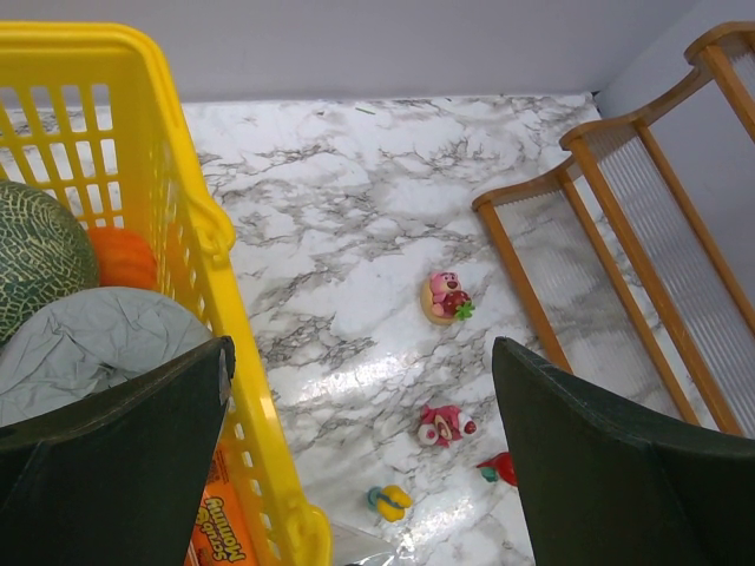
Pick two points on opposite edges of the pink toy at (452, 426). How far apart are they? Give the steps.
True span ≈ 6.1 cm
Edges: (420, 426), (476, 426)
Apparent span = 476 − 420 = 56 px
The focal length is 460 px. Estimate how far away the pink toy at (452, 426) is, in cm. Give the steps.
Distance from the camera = focal length × true span / apparent span = 460 × 6.1 / 56 = 50.1 cm
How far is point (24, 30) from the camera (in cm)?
24.6
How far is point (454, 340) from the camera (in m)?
0.563
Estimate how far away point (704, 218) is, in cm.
75.6
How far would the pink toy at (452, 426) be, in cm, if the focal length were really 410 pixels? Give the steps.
Distance from the camera = focal length × true span / apparent span = 410 × 6.1 / 56 = 44.7 cm
